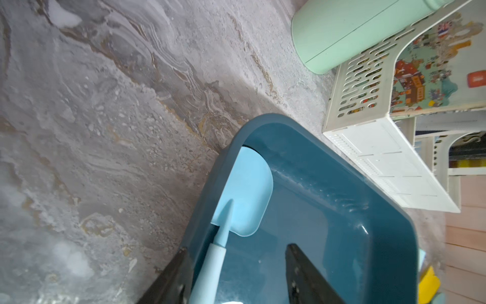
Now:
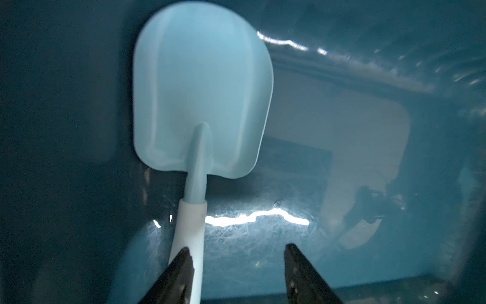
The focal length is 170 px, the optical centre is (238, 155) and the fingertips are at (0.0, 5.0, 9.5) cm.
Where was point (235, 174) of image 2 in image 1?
[243, 234]
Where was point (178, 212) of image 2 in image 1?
[207, 252]
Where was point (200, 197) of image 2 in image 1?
[224, 242]
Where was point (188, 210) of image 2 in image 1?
[215, 250]
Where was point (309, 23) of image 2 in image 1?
[286, 166]
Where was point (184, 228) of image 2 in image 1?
[213, 262]
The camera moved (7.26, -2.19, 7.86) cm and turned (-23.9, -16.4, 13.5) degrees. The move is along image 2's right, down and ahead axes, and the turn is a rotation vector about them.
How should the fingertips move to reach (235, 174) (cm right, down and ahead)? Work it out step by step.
Same point in image 1: (243, 234)
Lens distortion: small
Without the rotation = (243, 234) rotated by (23.9, 16.4, -13.5) degrees = (301, 152)
Parallax in x = 301 − 235 = 66 px
Pixels from centre = 301 − 238 = 63 px
Depth = (focal length × move right − pixels from centre × move ahead) / parallax = (170 × 7.26 − 63 × 7.86) / 66 = (1234.2 − 495.18) / 66 = 739.02 / 66 = 11.2 cm
Right of the camera = (x − centre x) × depth / focal length = (235 − 238) × 11.2 / 170 = -0.2 cm
Down from the camera = (y − centre y) × depth / focal length = (174 − 155) × 11.2 / 170 = 1.3 cm
Offset = (right, down, depth) − fingertips = (-0.2, 1.3, 11.2) − (0.0, 5.0, 9.5) = (-0.2, -3.7, 1.7) cm
If I closed now, would that point be between the fingertips? no
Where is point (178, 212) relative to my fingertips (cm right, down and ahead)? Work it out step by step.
Same point in image 1: (207, 252)
Lens distortion: small
Without the rotation = (207, 252) rotated by (23.9, 16.4, -13.5) degrees = (270, 171)
Parallax in x = 270 − 178 = 92 px
Pixels from centre = 270 − 238 = 32 px
Depth = (focal length × move right − pixels from centre × move ahead) / parallax = (170 × 7.26 − 32 × 7.86) / 92 = (1234.2 − 251.52) / 92 = 982.68 / 92 = 10.7 cm
Right of the camera ≈ -3.8 cm
Down from the camera ≈ 3.3 cm
Offset = (right, down, depth) − fingertips = (-3.8, 3.3, 10.7) − (0.0, 5.0, 9.5) = (-3.8, -1.7, 1.2) cm
If I closed now, would that point be between the fingertips? no
